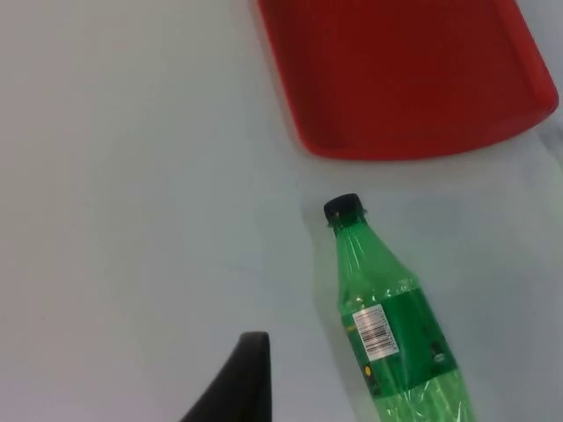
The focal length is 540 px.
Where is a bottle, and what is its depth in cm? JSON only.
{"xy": [413, 378], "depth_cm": 35.4}
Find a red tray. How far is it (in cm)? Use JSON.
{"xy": [390, 79], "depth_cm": 49.1}
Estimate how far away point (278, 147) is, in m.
0.452
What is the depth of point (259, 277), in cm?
41.3
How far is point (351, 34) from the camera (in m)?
0.499
